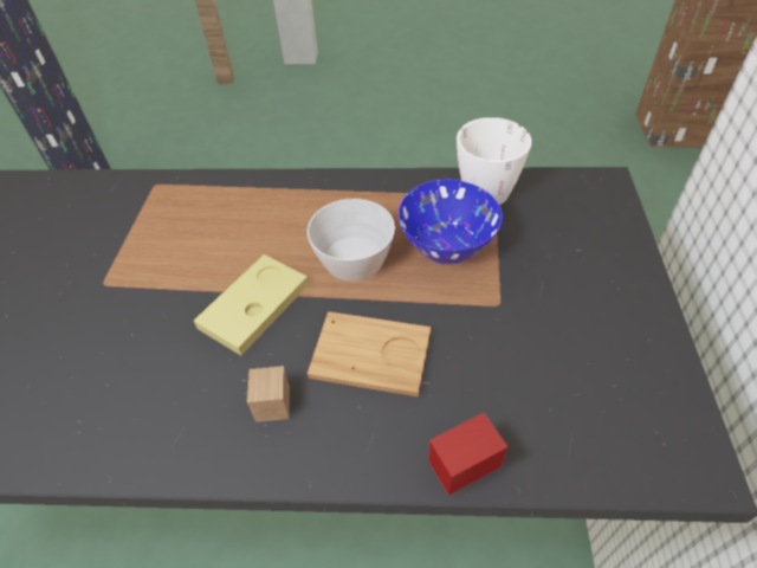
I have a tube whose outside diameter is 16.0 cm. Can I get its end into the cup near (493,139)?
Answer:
no
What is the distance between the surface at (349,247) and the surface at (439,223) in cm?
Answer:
13.1
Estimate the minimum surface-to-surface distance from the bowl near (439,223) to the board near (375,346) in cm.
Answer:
9.2
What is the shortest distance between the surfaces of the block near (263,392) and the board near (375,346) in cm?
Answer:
2.4
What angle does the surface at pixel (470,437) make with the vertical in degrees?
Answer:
90
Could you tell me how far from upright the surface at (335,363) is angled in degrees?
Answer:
90
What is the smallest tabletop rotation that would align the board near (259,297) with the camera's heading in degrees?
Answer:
36
